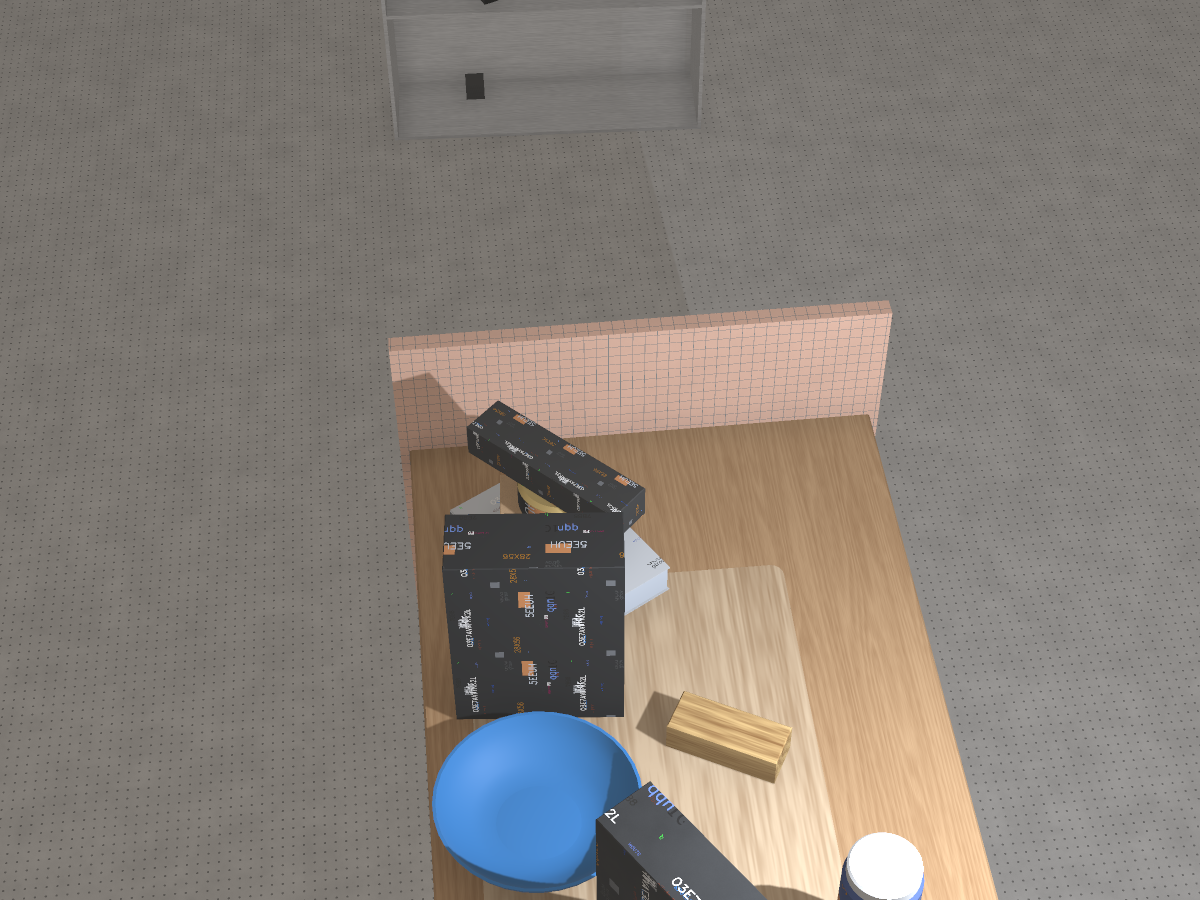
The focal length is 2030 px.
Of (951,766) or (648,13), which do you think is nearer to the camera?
(951,766)

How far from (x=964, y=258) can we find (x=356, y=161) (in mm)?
1103

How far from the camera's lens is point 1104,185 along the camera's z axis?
142.75 inches

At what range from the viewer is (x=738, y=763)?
1904mm

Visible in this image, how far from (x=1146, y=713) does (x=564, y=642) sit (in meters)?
1.29

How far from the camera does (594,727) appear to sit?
1895mm

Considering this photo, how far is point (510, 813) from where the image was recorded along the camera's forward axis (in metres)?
1.88

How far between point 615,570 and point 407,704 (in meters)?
1.15

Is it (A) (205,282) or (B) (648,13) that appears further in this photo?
(B) (648,13)

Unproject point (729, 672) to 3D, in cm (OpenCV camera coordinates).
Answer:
(12.7, 21.9, 199.2)

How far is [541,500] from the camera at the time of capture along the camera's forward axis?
78.04 inches

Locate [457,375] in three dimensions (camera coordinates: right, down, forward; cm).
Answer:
(-14.9, -7.8, 211.8)

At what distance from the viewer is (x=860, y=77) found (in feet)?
12.60

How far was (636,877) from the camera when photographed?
1.62 metres

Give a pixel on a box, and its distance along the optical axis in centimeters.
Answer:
(536, 613), 183.5 centimeters

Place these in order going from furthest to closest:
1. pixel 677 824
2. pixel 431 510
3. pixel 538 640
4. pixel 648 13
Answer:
pixel 648 13
pixel 431 510
pixel 538 640
pixel 677 824

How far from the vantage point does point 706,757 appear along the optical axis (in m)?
1.92

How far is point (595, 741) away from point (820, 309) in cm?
53.0
